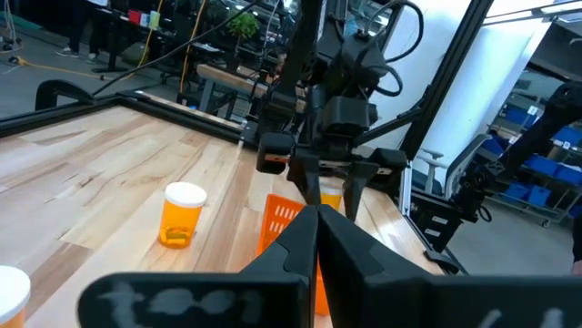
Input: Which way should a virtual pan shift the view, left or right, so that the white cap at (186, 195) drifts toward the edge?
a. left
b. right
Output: b.
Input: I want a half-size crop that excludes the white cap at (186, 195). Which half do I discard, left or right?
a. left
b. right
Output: a.
